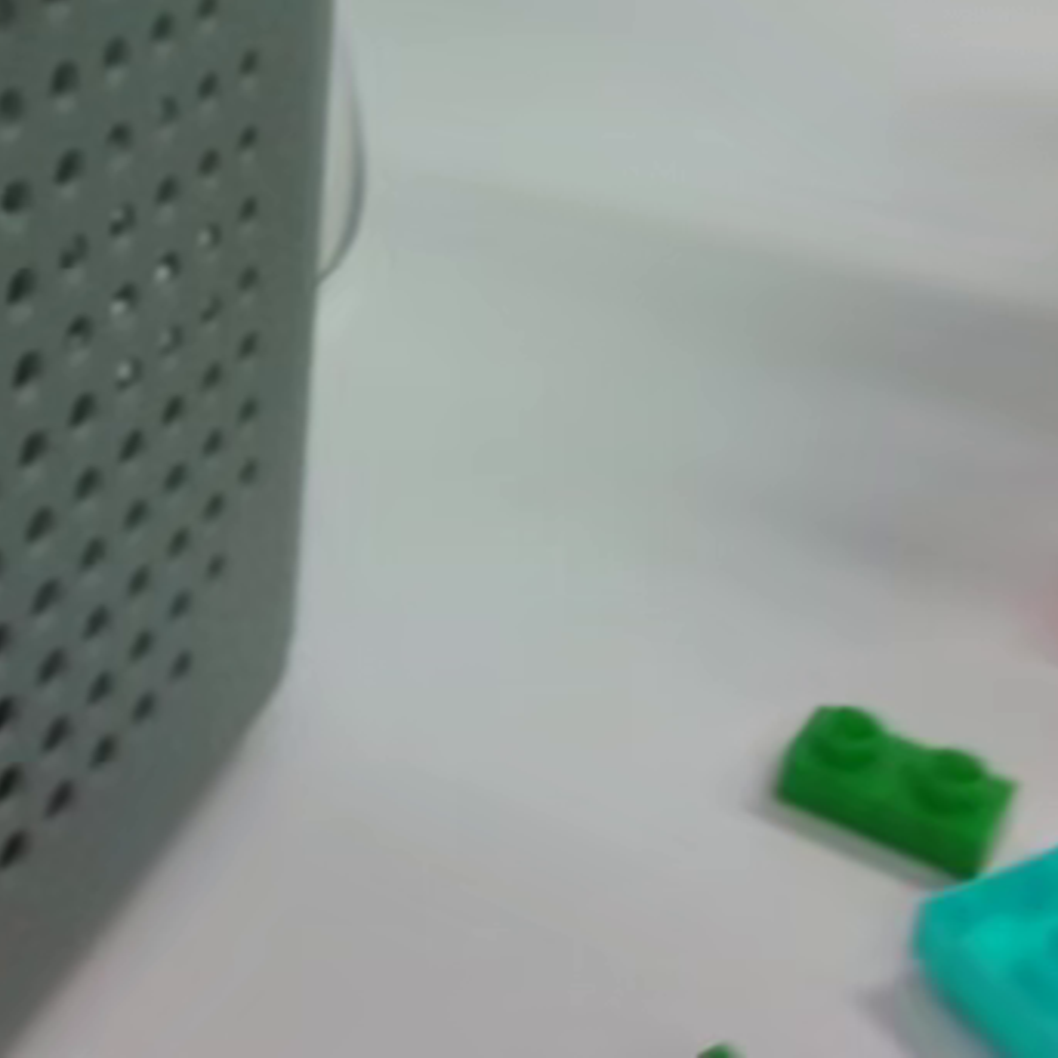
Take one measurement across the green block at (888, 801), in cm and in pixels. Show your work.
Actual span ≈ 1.7 cm
Edges: (873, 837), (915, 740)
Span in pixels = √((915 − 873)² + (837 − 740)²) = 106 px
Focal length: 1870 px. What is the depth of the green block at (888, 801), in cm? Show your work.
Distance from the camera = focal length × actual span / span in pixels = 1870 × 1.7 / 106 = 30.0 cm
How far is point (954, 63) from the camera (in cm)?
60.5
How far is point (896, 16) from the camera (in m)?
0.65
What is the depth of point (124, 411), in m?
0.23
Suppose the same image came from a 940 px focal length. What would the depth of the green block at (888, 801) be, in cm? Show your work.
Distance from the camera = focal length × actual span / span in pixels = 940 × 1.7 / 106 = 15.1 cm
